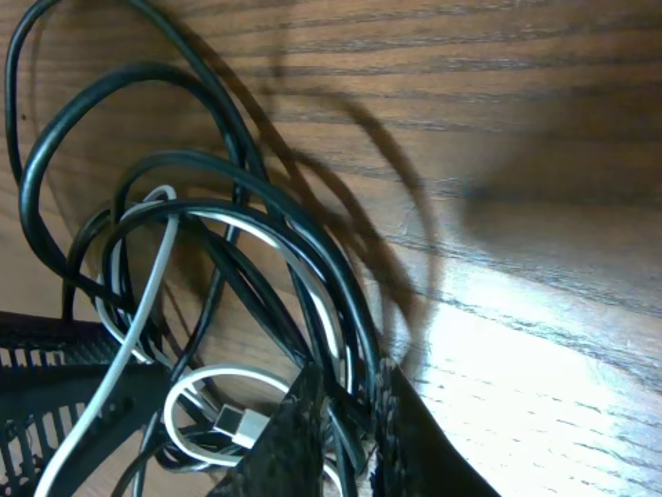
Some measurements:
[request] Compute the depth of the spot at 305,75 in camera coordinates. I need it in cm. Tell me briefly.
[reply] Along the camera's viewing axis, the spot at 305,75 is 13.8cm out.
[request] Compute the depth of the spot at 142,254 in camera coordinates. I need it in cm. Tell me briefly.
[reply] Along the camera's viewing axis, the spot at 142,254 is 20.2cm out.
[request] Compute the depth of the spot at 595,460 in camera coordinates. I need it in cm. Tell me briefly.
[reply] Along the camera's viewing axis, the spot at 595,460 is 12.0cm out.
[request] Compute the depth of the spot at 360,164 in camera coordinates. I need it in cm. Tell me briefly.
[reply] Along the camera's viewing axis, the spot at 360,164 is 13.5cm out.
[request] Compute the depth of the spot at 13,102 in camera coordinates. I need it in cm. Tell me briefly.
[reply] Along the camera's viewing axis, the spot at 13,102 is 22.2cm out.
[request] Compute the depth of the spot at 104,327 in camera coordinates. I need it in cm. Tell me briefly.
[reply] Along the camera's viewing axis, the spot at 104,327 is 19.6cm out.
